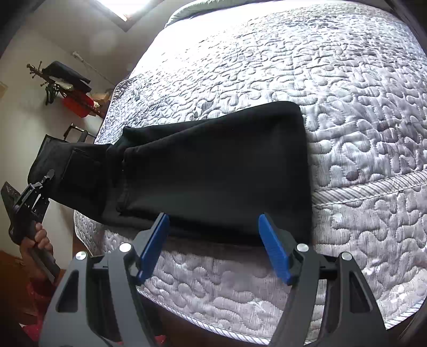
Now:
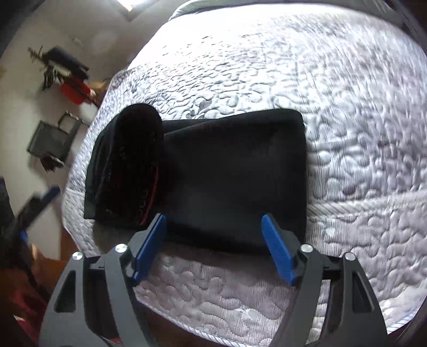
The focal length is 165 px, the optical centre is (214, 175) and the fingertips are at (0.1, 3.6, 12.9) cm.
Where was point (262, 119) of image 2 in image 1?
[259, 114]
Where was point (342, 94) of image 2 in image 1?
[338, 83]
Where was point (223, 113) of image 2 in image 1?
[225, 112]
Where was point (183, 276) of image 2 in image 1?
[195, 272]
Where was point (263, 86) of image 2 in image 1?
[260, 83]
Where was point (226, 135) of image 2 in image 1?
[224, 132]
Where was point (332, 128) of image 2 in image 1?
[331, 116]
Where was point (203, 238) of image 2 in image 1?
[214, 232]
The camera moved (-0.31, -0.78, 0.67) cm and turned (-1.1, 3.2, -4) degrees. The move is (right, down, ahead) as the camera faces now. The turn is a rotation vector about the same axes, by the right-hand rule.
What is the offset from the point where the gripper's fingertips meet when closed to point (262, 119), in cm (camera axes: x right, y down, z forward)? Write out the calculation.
In image 1: (259, 114)
Lens distortion: small
Corrected for the turn = (259, 114) rotated by (1.1, -3.2, 4) degrees = (254, 114)
Disparity in x = 254 − 262 = -8 px, too small to triangulate
Depth by eye ≈ 15.8 cm
Right of the camera ≈ 4.9 cm
Down from the camera ≈ -5.8 cm
From the fingertips = (right, down, depth) − fingertips = (4.9, -5.8, 15.8) − (0.1, 3.6, 12.9) = (4.8, -9.4, 2.9) cm
Between the fingers? no
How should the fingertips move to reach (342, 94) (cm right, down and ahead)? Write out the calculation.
In image 1: (338, 83)
Lens distortion: too large to triangulate
Depth by eye ≈ 14.4 cm
Right of the camera ≈ 16.5 cm
Down from the camera ≈ -10.6 cm
From the fingertips = (right, down, depth) − fingertips = (16.5, -10.6, 14.4) − (0.1, 3.6, 12.9) = (16.4, -14.2, 1.5) cm
Between the fingers? no
